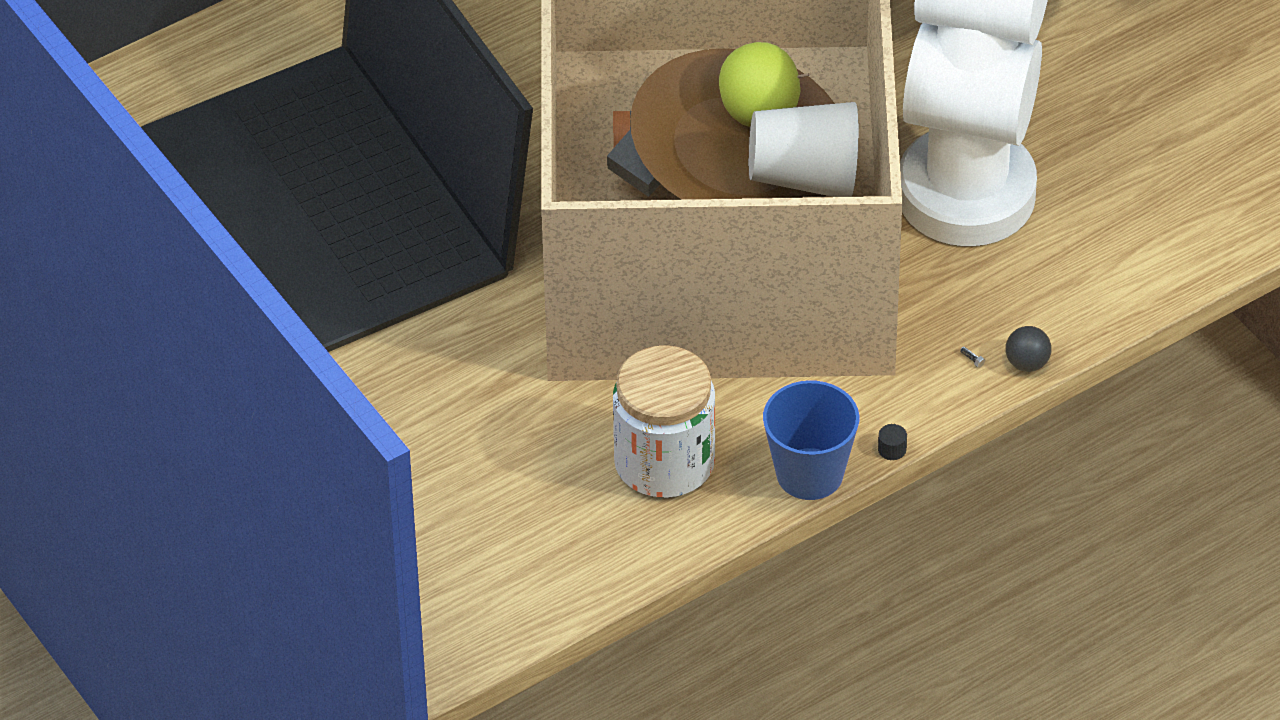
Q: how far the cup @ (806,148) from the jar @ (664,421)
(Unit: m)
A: Approximately 0.30 meters.
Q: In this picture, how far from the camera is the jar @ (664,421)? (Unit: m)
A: Approximately 4.38 meters.
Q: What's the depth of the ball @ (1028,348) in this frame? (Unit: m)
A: Approximately 4.52 meters.
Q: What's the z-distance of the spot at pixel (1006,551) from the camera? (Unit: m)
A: Approximately 5.26 meters.
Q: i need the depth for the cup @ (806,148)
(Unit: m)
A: Approximately 4.53 meters.
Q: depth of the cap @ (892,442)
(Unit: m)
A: Approximately 4.47 meters.
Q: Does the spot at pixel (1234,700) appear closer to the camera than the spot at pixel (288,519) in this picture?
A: No.
